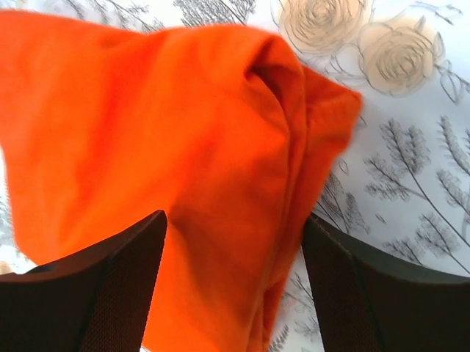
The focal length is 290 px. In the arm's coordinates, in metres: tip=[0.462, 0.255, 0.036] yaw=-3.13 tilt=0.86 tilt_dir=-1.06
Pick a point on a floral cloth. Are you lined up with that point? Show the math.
Floral cloth: at (397, 190)
Where the gripper would land if lowered straight down: (232, 216)
Gap right in the picture ≈ 0.073 m
Gap up in the picture ≈ 0.016 m
Picture right, in the arm's axes = (cos(yaw), sin(yaw)) = (cos(-3.13), sin(-3.13)) = (-1.000, -0.012)
Picture up, in the arm's axes = (-sin(yaw), cos(yaw)) = (0.012, -1.000)
Move = gap right · picture right + gap up · picture up = 0.073 · (-1.000, -0.012) + 0.016 · (0.012, -1.000) = (-0.073, -0.017) m
Goal = tip + move = (0.462, 0.255) + (-0.073, -0.017) = (0.389, 0.238) m
Distance to move = √((-0.073)² + (-0.017)²) = 0.075 m
Lined up (within 0.02 m)? 0.075 ≥ 0.02, so no
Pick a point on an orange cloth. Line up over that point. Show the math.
Orange cloth: at (204, 125)
Where the gripper would land if lowered straight down: (232, 216)
Gap right in the picture ≈ -0.008 m
Gap up in the picture ≈ 0.046 m
Picture right, in the arm's axes = (cos(yaw), sin(yaw)) = (cos(-3.13), sin(-3.13)) = (-1.000, -0.012)
Picture up, in the arm's axes = (-sin(yaw), cos(yaw)) = (0.012, -1.000)
Move = gap right · picture right + gap up · picture up = -0.008 · (-1.000, -0.012) + 0.046 · (0.012, -1.000) = (0.009, -0.046) m
Goal = tip + move = (0.462, 0.255) + (0.009, -0.046) = (0.471, 0.209) m
Distance to move = √(0.009² + (-0.046)²) = 0.047 m
Lined up before moving (within 0.02 m)? 0.047 ≥ 0.02, so no
